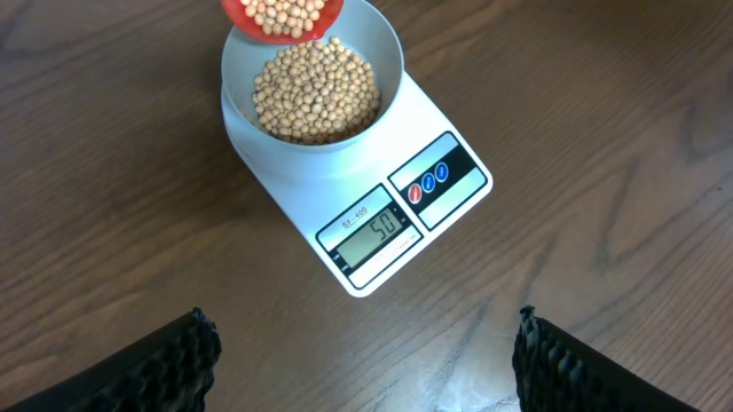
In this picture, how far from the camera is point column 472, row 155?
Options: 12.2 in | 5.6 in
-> 12.2 in
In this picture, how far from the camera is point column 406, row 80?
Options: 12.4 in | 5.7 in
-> 12.4 in
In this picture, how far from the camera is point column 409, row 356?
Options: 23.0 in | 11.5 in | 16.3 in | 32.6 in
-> 11.5 in
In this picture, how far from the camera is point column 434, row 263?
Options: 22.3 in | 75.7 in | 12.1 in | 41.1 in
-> 12.1 in
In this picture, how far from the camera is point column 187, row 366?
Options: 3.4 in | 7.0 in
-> 3.4 in
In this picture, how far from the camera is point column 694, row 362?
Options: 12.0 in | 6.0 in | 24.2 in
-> 12.0 in
